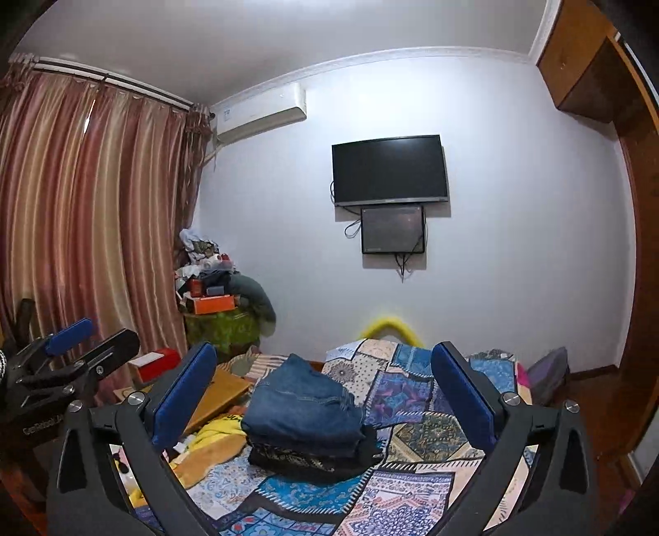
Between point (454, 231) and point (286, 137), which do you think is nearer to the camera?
point (454, 231)

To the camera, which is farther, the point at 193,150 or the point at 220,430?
the point at 193,150

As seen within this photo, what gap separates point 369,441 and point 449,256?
1.239 metres

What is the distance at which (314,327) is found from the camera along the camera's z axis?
5.912 feet

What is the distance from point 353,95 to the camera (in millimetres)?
1495

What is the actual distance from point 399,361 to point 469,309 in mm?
851

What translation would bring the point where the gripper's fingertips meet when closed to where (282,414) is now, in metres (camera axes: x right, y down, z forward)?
(-0.078, 0.237, 0.306)

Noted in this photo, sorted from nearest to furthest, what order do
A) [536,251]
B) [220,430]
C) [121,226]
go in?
1. [220,430]
2. [536,251]
3. [121,226]

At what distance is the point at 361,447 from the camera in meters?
0.477

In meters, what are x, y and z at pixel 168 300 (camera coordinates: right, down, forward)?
(-1.125, 0.196, 1.615)

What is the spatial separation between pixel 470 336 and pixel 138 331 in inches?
88.77

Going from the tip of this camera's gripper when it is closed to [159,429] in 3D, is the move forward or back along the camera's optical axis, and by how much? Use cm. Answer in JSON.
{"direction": "back", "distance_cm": 6.6}

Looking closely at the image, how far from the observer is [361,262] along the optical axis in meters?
1.630

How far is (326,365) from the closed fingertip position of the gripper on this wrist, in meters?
0.772

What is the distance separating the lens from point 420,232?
140.1 cm

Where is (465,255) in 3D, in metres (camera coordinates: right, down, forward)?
(0.872, -0.113, 1.373)

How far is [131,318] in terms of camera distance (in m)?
1.358

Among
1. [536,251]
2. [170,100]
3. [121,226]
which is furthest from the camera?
[170,100]

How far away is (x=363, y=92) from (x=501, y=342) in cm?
194.8

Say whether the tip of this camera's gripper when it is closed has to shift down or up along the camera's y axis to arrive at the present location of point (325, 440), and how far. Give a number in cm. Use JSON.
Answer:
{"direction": "down", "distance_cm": 28.0}

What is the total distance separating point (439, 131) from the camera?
1.324 m

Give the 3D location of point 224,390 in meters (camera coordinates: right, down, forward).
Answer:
(-0.372, 0.445, 0.851)

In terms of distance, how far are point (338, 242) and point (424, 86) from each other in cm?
129.1

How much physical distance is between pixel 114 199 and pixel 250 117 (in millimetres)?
1200

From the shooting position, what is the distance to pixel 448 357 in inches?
4.06

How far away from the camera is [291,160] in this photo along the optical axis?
5.685ft

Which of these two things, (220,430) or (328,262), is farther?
(328,262)
